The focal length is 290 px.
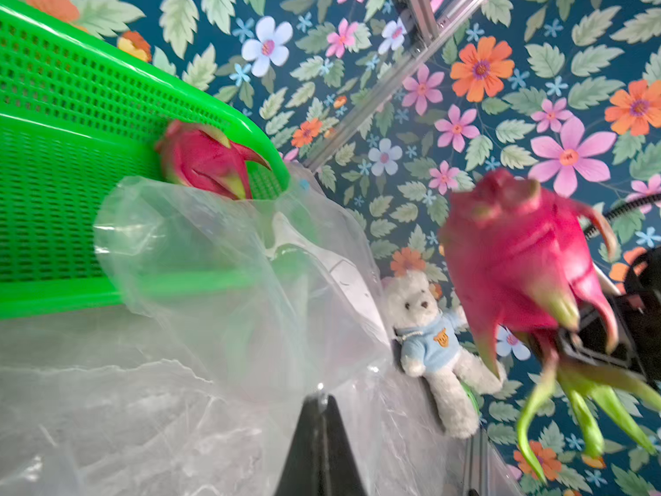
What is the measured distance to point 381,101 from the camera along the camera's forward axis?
729 millimetres

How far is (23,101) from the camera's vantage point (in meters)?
0.280

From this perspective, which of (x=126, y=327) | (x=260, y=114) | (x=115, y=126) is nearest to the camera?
(x=126, y=327)

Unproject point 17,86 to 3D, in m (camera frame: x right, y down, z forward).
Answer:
(-0.298, -0.145, 0.270)

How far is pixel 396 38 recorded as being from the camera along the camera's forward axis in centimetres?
60.1

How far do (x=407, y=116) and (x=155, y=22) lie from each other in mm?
562

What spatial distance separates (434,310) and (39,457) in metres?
0.598

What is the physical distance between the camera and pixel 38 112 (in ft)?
0.960

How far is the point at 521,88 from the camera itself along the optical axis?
0.618m

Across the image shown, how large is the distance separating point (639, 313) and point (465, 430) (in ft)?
1.421

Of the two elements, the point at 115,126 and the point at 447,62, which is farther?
the point at 447,62

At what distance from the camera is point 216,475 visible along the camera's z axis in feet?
0.861

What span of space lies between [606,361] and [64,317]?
0.430 meters

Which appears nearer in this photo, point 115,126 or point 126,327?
point 126,327

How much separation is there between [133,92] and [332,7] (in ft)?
1.056

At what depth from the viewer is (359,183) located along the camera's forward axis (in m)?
0.816

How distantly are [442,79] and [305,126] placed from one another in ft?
1.106

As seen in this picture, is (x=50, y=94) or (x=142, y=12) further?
(x=142, y=12)

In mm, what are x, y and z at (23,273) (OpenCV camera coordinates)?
(-246, 19, 229)

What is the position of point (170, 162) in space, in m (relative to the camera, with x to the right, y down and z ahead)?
(-0.188, -0.094, 0.337)

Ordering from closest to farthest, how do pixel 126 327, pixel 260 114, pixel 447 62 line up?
pixel 126 327, pixel 260 114, pixel 447 62

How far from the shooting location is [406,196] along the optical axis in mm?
760

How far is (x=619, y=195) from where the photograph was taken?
0.576 m
